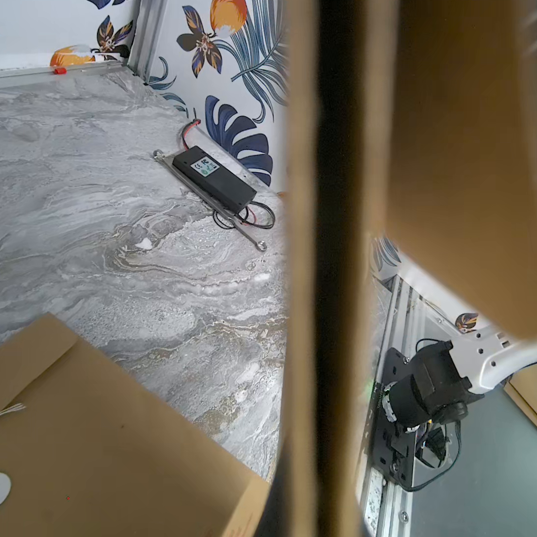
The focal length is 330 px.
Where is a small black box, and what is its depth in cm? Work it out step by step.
Pixel: (198, 165)
Opposite edges: (181, 153), (247, 204)
Span in pixels = sqrt((247 - 181)^2 + (204 - 153)^2) = 83 px
True span ≈ 14.0 cm
Depth = focal length * true span / span in pixels = 330 * 14.0 / 83 = 55.7 cm
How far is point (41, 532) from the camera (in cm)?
25.7
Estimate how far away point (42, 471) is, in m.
0.276
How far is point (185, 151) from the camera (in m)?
0.589
